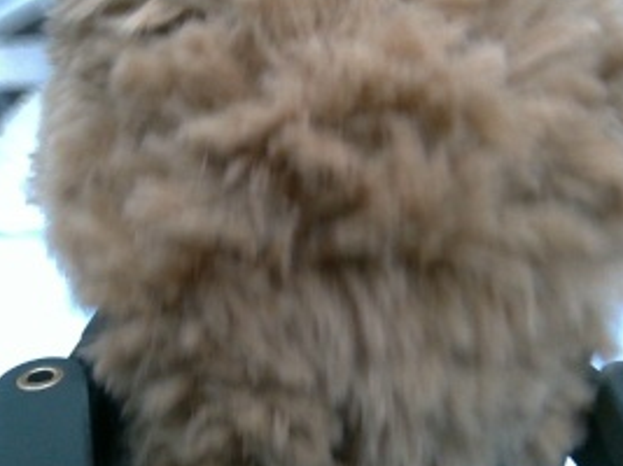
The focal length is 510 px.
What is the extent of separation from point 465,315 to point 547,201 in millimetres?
18

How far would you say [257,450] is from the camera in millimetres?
66

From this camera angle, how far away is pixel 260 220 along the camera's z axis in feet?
0.21

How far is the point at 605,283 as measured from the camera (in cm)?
6.9

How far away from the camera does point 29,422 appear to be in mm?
62

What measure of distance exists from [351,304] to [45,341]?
1.101ft

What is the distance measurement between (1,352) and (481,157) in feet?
1.21

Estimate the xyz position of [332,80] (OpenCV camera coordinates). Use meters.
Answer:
(0.003, -0.020, 0.066)

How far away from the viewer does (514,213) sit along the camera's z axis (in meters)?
0.07

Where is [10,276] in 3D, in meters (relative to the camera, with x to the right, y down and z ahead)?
(-0.237, 0.034, 0.377)

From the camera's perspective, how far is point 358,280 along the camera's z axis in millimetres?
66

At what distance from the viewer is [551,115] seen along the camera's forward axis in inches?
2.65

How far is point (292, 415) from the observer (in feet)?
0.21

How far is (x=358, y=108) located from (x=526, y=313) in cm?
3.4

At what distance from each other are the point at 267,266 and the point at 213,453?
1.07 inches

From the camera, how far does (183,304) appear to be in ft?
0.22

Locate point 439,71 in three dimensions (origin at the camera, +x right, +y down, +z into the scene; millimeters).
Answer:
(16, -20, 66)
